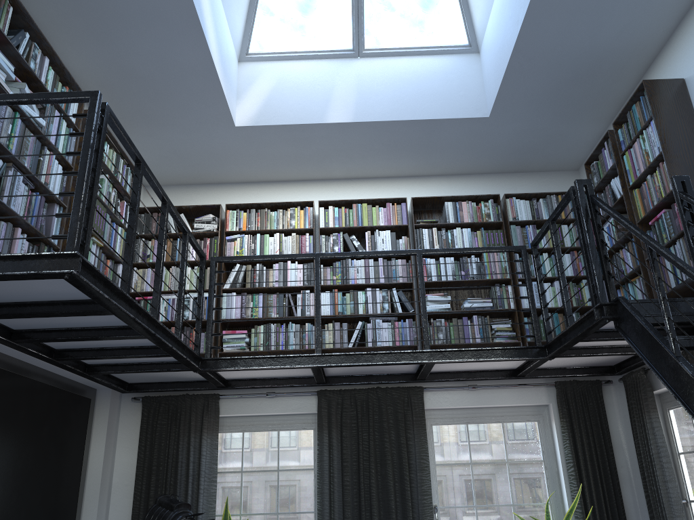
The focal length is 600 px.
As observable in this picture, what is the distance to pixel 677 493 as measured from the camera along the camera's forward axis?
443 centimetres

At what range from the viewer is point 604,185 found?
5.05 meters

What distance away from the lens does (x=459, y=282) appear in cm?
549

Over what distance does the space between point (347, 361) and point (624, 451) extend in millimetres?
2606

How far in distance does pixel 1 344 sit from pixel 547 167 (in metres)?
5.03

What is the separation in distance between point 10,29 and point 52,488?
3151 millimetres

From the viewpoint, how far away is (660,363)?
9.95 ft

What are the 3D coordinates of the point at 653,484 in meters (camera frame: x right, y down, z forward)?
(2.37, 1.92, 4.63)

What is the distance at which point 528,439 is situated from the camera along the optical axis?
17.5 ft

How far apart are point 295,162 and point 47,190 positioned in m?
2.65

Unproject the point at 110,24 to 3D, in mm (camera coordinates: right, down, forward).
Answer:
(-1604, -1436, 4080)

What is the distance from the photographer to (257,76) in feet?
17.9

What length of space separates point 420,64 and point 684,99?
2.22m

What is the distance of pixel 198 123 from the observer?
17.1 feet

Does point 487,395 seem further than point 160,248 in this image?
Yes

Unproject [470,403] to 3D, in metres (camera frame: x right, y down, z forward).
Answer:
(1.10, 1.49, 5.32)

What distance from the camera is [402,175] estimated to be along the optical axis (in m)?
6.19

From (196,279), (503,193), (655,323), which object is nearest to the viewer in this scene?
(655,323)

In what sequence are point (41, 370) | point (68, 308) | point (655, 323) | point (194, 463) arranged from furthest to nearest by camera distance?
1. point (194, 463)
2. point (41, 370)
3. point (655, 323)
4. point (68, 308)

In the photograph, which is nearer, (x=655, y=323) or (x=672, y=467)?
(x=655, y=323)

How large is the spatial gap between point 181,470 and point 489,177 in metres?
4.02

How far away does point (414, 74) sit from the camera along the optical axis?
545 cm

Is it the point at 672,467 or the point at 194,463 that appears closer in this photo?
the point at 672,467
